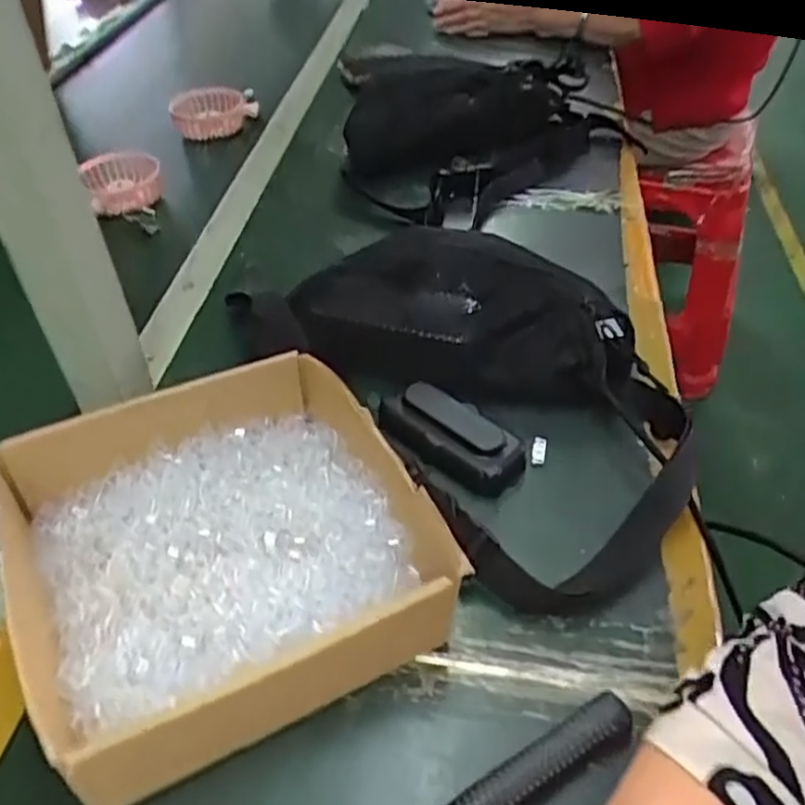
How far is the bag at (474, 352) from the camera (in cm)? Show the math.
Edge pixels: (320, 269), (639, 578)
Physical size: about 32.0 cm
Size in the image = sqrt((639 - 320)^2 + (578 - 269)^2) = 444 px
Focal length: about 730 px
Distance from the camera = focal length * physical size / size in the image = 730 * 32.0 / 444 = 52.6 cm
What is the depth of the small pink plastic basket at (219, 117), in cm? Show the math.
Edge pixels: (171, 120), (259, 104)
Physical size: about 10.2 cm
Size in the image = sqrt((259 - 171)^2 + (120 - 104)^2) = 89 px
Distance from the camera = focal length * physical size / size in the image = 730 * 10.2 / 89 = 83.7 cm
